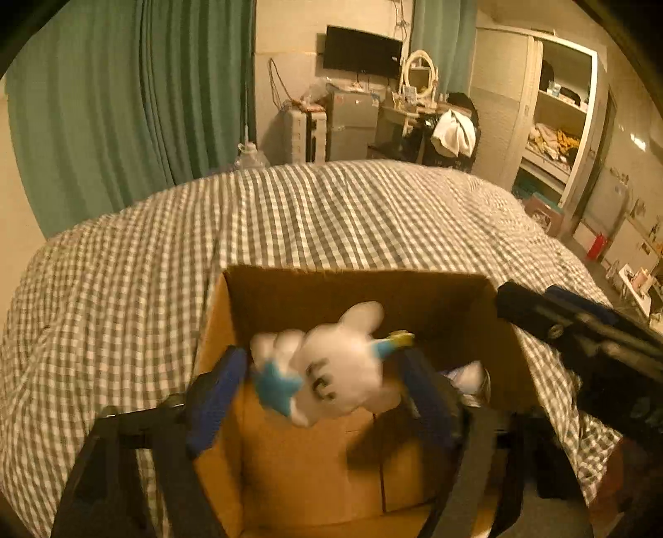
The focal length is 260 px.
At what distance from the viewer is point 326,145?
69.72 inches

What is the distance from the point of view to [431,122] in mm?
1153

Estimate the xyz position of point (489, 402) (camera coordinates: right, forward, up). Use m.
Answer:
(0.142, 0.165, -0.101)

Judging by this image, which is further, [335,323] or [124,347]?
[124,347]

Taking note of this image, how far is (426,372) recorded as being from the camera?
0.273 feet

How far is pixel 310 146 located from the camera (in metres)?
1.714

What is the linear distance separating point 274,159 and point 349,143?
704 mm

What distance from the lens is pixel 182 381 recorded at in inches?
9.01

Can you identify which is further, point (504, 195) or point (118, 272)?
point (504, 195)

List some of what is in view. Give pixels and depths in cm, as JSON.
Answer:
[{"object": "toy", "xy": [332, 364], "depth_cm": 9.8}]

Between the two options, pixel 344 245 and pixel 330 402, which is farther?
pixel 344 245

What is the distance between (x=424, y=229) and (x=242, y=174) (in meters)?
0.388

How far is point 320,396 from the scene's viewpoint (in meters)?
0.096

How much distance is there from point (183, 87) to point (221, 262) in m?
2.106

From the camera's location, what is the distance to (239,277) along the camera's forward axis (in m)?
0.164

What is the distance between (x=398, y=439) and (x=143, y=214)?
21.32 inches

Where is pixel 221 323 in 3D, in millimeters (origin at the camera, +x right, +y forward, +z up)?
(-63, 152, -26)

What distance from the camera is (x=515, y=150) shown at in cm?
172.0
